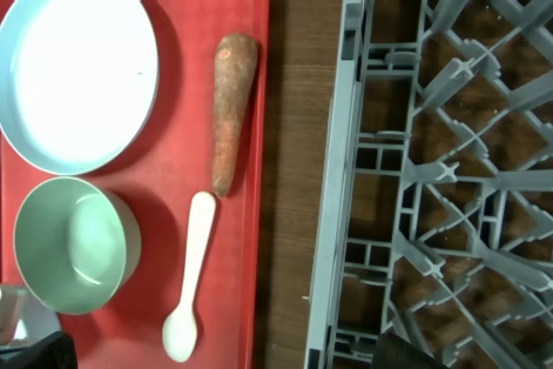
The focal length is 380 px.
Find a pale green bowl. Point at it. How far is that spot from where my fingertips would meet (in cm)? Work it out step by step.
Where the fingertips would meet: at (223, 351), depth ≈ 9.5 cm
Pale green bowl: at (76, 249), depth ≈ 38.0 cm
Ahead = object depth - fingertip depth = 38.0 - 9.5 = 28.5 cm
Right of the fingertips ≈ -14.7 cm
Down from the fingertips ≈ 0.4 cm
Distance = √(ahead² + right² + down²) = √(28.5² + (-14.7)² + 0.4²) = 32.1 cm
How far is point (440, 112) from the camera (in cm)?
26.4
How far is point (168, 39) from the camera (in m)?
0.336
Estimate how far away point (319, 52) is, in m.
0.297
